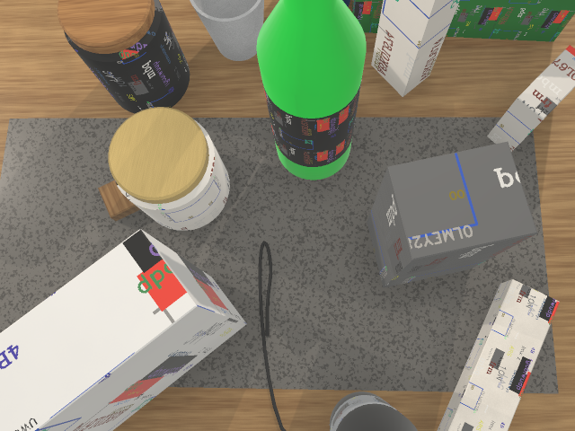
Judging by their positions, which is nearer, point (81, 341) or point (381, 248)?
point (81, 341)

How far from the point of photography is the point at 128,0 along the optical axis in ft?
1.486

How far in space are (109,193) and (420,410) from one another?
0.359m

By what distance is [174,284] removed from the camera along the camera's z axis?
12.09 inches

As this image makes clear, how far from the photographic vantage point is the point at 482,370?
46.0 centimetres

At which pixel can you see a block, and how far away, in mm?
(116,201), 534 mm

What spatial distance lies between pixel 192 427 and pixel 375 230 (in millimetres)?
245

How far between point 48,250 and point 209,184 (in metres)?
0.197

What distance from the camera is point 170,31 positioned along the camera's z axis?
50.0 cm

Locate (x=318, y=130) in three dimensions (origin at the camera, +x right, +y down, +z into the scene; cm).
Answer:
(2.4, -6.6, 42.4)

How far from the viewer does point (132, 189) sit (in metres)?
0.441

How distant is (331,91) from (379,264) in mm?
200

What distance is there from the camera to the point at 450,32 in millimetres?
569

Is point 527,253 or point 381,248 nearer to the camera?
point 381,248

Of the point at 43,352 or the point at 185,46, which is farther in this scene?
the point at 185,46

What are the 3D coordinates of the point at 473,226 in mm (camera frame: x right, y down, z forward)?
(123, 7, 357)

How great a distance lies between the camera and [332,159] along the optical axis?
0.500 metres

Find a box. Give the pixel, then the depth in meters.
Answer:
(447, 214), 0.360 meters

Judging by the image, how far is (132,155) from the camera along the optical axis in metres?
0.448
